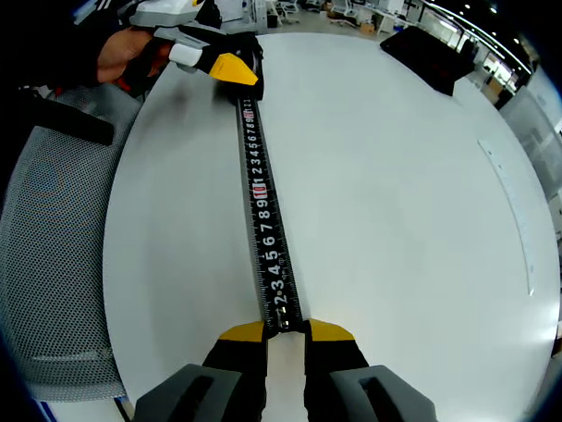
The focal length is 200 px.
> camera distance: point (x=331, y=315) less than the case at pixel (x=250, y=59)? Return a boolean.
true
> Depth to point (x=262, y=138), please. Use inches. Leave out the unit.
6
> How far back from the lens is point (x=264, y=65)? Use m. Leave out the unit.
0.27
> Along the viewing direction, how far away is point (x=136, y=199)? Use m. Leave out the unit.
0.16
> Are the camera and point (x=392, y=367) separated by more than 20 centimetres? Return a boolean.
false
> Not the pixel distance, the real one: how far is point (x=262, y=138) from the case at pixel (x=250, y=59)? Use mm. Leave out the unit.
121
